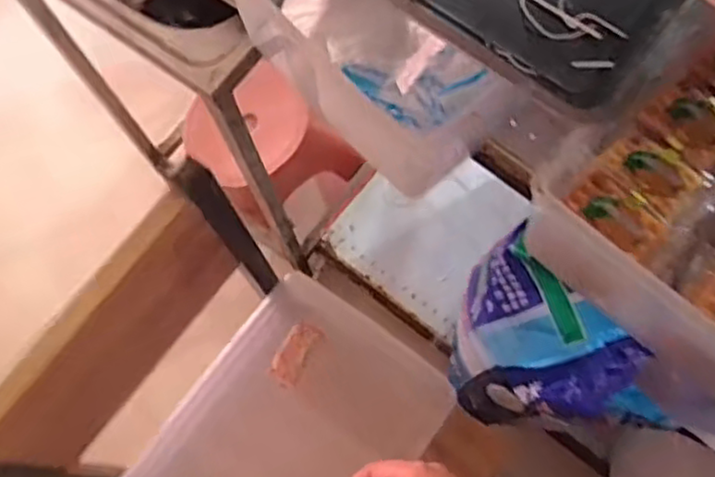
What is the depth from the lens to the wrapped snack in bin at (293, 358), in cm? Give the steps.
Edge pixels: (310, 323), (278, 383)
Real span parallel to the image plane ≈ 8.3 cm
Span in the image = √((310 − 278)² + (383 − 323)²) = 68 px
Focal length ≈ 700 px
Depth = focal length × real span ÷ span in the image = 700 × 8.3 ÷ 68 = 85.4 cm
